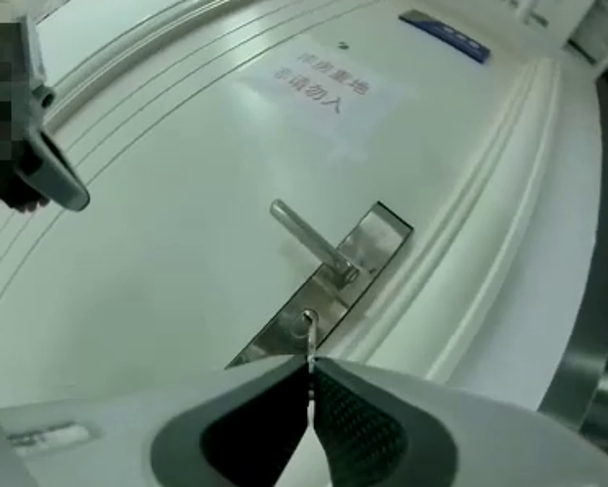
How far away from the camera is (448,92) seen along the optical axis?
0.434m

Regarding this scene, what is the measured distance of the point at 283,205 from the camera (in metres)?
0.292

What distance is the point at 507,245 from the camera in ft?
0.920

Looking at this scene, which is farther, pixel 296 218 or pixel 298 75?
pixel 298 75

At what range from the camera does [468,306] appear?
26.3cm

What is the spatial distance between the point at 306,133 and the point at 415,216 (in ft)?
0.754

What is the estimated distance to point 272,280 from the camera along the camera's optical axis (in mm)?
333

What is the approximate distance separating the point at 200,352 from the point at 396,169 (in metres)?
0.401

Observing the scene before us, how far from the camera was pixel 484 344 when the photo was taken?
0.827 ft

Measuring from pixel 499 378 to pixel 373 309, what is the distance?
19.4cm

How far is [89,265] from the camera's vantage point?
0.343 meters

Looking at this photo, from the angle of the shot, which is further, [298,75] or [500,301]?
[298,75]

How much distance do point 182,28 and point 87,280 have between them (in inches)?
26.75

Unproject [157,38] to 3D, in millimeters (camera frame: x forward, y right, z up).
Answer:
(485, -400, 544)

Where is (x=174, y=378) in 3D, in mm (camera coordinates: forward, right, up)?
(295, -177, -185)

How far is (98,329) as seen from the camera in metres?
0.313

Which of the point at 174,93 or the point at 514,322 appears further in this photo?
the point at 174,93

